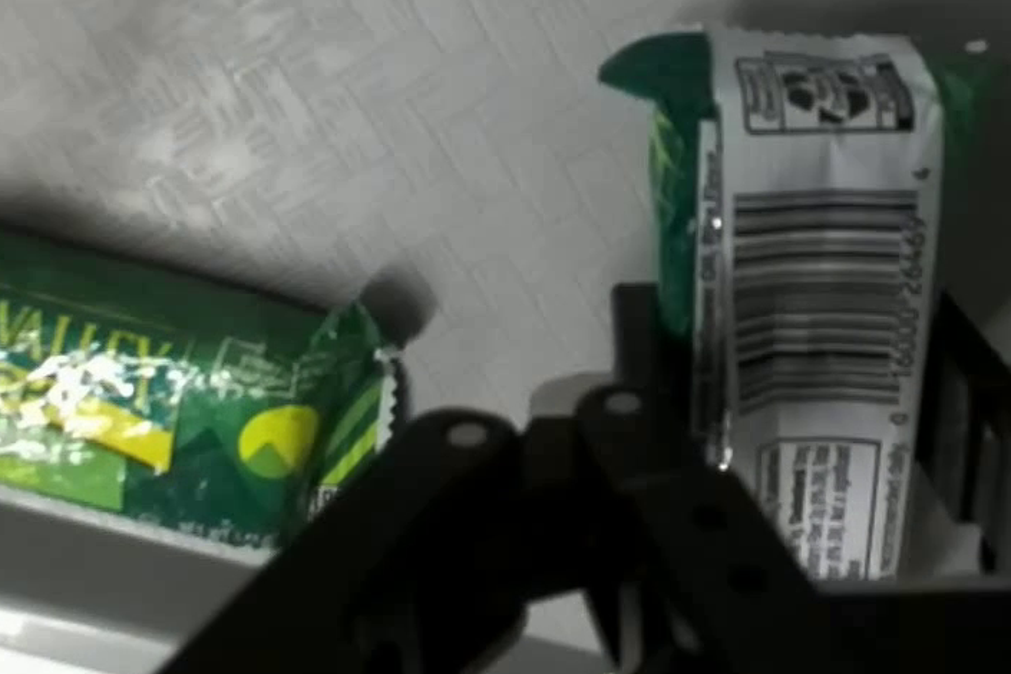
5.7 cm of clearance, enough for the barcode at [829, 245]? Reply YES or NO. YES
